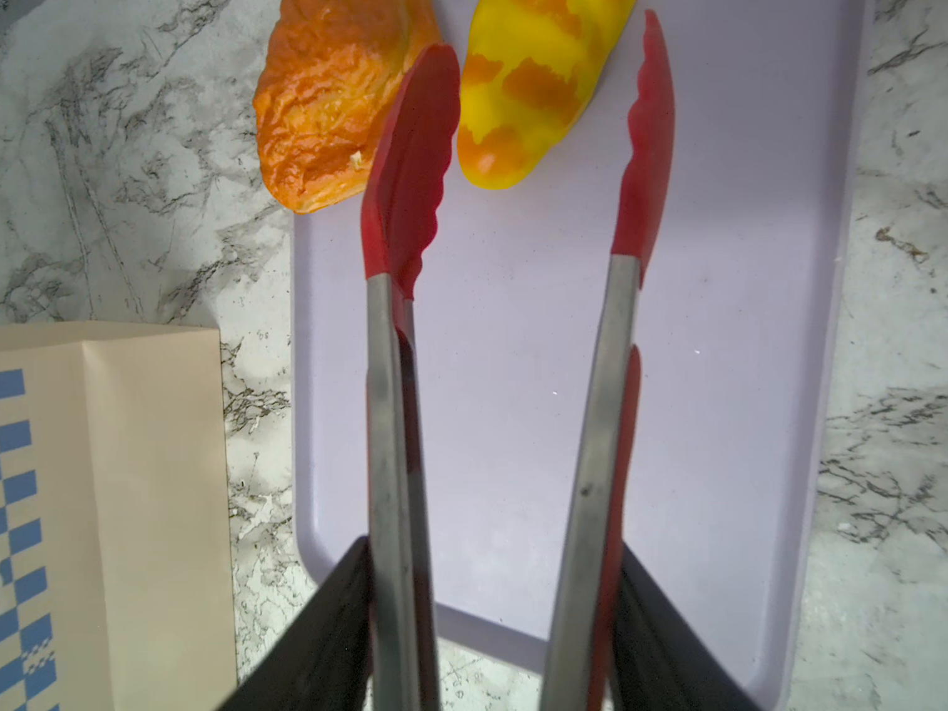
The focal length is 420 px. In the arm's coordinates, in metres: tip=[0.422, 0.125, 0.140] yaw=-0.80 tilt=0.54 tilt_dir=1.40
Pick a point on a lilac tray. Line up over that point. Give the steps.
Lilac tray: pixel (764, 26)
Where the gripper would land: (495, 564)
Gap right in the picture ≈ 0.075 m
Gap up in the picture ≈ 0.162 m
Picture right, in the arm's axes = (cos(yaw), sin(yaw)) = (cos(-0.80), sin(-0.80)) = (0.697, -0.717)
Picture up, in the arm's axes = (-sin(yaw), cos(yaw)) = (0.717, 0.697)
Move = gap right · picture right + gap up · picture up = 0.075 · (0.697, -0.717) + 0.162 · (0.717, 0.697) = (0.168, 0.059) m
New position = tip + move = (0.422, 0.125) + (0.168, 0.059) = (0.590, 0.184) m
Length of the move = √(0.168² + 0.059²) = 0.178 m
Already lined up (within 0.02 m)? 0.178 ≥ 0.02, so no
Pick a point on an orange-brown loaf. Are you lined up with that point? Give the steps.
Orange-brown loaf: pixel (355, 26)
Where the gripper would land: (495, 564)
Gap right in the picture ≈ -0.090 m
Gap up in the picture ≈ 0.168 m
Picture right, in the arm's axes = (cos(yaw), sin(yaw)) = (cos(-0.80), sin(-0.80)) = (0.697, -0.717)
Picture up, in the arm's axes = (-sin(yaw), cos(yaw)) = (0.717, 0.697)
Move = gap right · picture right + gap up · picture up = -0.090 · (0.697, -0.717) + 0.168 · (0.717, 0.697) = (0.058, 0.182) m
New position = tip + move = (0.422, 0.125) + (0.058, 0.182) = (0.480, 0.307) m
Length of the move = √(0.058² + 0.182²) = 0.191 m
Lined up (within 0.02 m)? 0.191 ≥ 0.02, so no
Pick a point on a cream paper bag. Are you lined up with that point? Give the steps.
Cream paper bag: pixel (72, 584)
Where the gripper would land: (495, 564)
Gap right in the picture ≈ -0.258 m
Gap up in the picture ≈ -0.088 m
Picture right, in the arm's axes = (cos(yaw), sin(yaw)) = (cos(-0.80), sin(-0.80)) = (0.697, -0.717)
Picture up, in the arm's axes = (-sin(yaw), cos(yaw)) = (0.717, 0.697)
Move = gap right · picture right + gap up · picture up = -0.258 · (0.697, -0.717) + (-0.088) · (0.717, 0.697) = (-0.243, 0.124) m
New position = tip + move = (0.422, 0.125) + (-0.243, 0.124) = (0.179, 0.249) m
Length of the move = √((-0.243)² + 0.124²) = 0.273 m
Lined up (within 0.02 m)? 0.273 ≥ 0.02, so no
